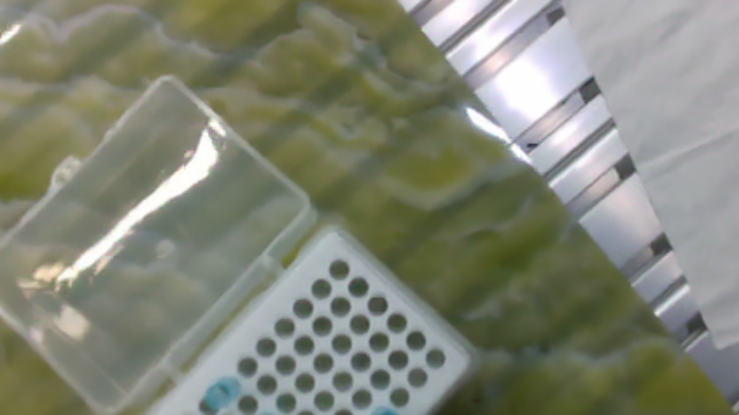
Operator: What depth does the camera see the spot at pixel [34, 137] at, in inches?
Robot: 14.6in
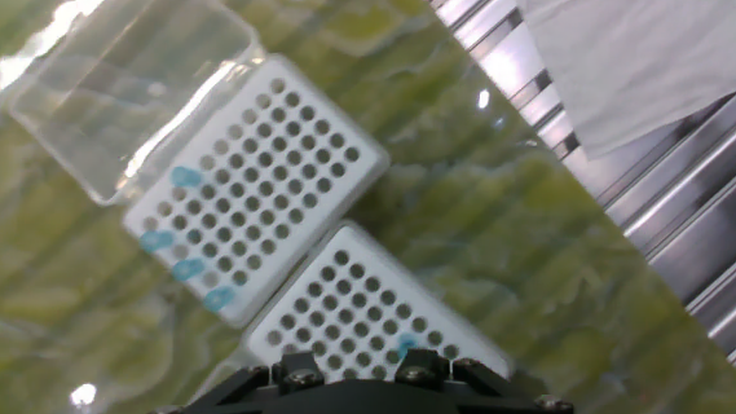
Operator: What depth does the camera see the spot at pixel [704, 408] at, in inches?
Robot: 13.8in
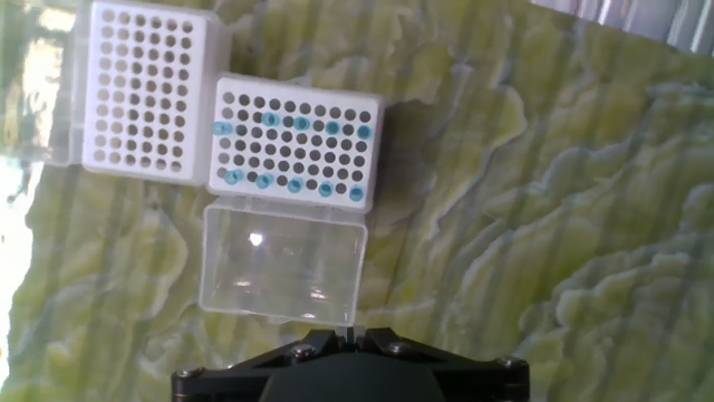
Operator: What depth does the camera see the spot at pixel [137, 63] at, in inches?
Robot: 13.3in
